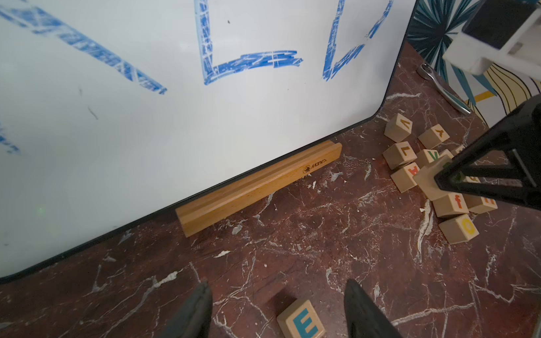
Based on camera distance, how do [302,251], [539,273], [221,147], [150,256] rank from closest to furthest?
[221,147] < [150,256] < [302,251] < [539,273]

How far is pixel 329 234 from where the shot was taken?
278 mm

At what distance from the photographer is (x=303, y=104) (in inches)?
8.67

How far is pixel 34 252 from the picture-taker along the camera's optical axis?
14.9 centimetres

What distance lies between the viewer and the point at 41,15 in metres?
0.098

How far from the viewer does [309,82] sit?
21.0cm

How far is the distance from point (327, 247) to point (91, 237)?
0.753ft

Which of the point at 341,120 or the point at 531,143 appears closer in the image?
the point at 531,143

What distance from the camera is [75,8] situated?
103mm

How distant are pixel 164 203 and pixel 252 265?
0.111 metres

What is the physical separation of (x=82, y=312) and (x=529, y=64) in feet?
1.241

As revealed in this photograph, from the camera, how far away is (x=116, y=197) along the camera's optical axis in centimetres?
16.1

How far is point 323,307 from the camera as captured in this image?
0.240 meters

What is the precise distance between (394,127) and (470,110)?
30.9cm

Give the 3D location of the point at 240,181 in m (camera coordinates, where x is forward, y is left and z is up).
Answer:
(0.220, 0.030, -0.011)

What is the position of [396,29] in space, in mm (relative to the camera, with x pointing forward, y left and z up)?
(243, -144, 149)

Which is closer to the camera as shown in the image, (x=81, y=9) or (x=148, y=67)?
(x=81, y=9)

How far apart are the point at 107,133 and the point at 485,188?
0.286 metres

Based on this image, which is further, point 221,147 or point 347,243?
point 347,243

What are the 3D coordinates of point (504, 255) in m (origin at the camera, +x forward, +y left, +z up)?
(0.343, -0.373, -0.128)

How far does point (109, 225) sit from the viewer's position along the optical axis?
6.65 inches

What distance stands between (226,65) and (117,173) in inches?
3.99

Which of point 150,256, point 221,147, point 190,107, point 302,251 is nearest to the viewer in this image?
point 190,107
